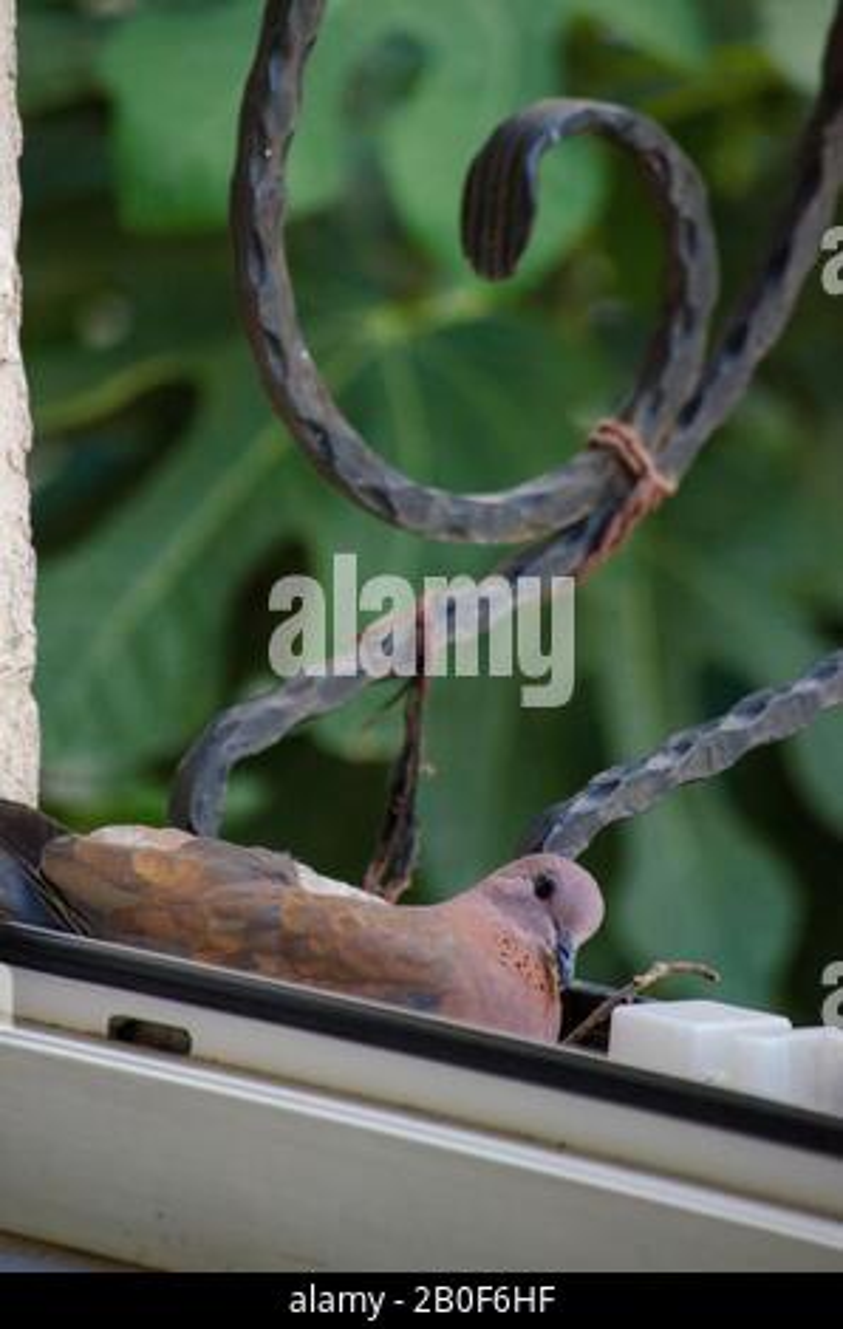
- Depth to the white plastic block @ column 688, row 1036, please. Use cm. Round it. Write numbers in words.
- one hundred twenty-two centimetres
